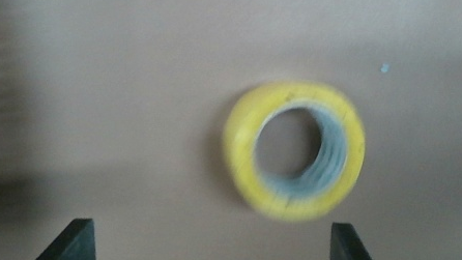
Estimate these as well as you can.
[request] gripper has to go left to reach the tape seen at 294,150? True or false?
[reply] False.
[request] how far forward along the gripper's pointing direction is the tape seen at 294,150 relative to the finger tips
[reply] Depth-wise, along the approach, the tape seen at 294,150 lies in front of the fingers by 0.202 metres.
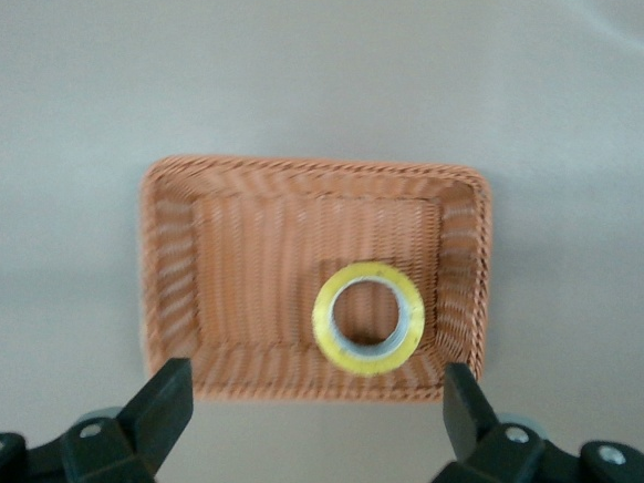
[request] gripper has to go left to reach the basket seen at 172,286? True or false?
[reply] True.
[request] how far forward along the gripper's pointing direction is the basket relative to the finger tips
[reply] Depth-wise, along the approach, the basket lies in front of the fingers by 0.278 metres.
